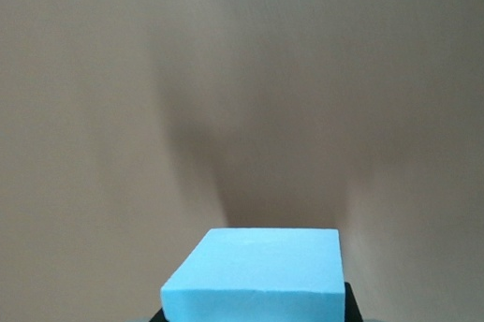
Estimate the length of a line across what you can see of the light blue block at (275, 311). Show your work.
True size ≈ 5.9 cm
Edges: (164, 311), (344, 311)
Apparent size = 344 - 164 = 180 px
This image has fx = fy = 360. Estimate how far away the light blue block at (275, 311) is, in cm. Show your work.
Distance = focal length × true size / apparent size = 360 × 5.9 / 180 = 11.8 cm
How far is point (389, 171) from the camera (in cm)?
19.0
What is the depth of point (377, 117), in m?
0.185
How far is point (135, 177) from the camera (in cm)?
21.1
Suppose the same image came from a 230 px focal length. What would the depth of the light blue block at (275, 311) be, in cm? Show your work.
Distance = focal length × true size / apparent size = 230 × 5.9 / 180 = 7.5 cm
